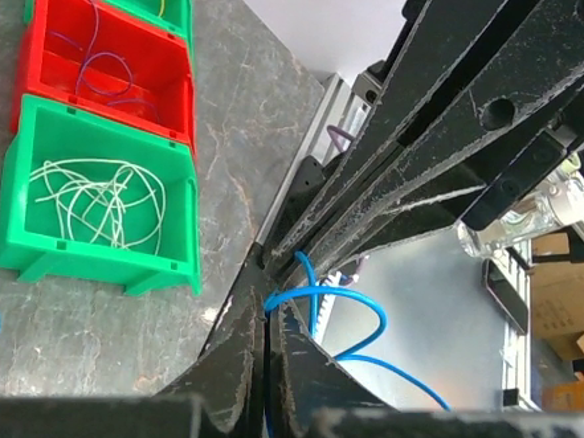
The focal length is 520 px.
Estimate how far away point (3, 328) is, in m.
0.384
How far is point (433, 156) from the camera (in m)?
0.147
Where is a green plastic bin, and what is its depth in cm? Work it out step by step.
Location: (58, 132)
Edges: (95, 279), (116, 123)
Apparent size = √((116 - 95)² + (279 - 123)²) = 157 px
Real size ≈ 12.8 cm
Distance = focal length × real size / apparent size = 520 × 12.8 / 157 = 42.4 cm
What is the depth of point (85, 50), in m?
0.487
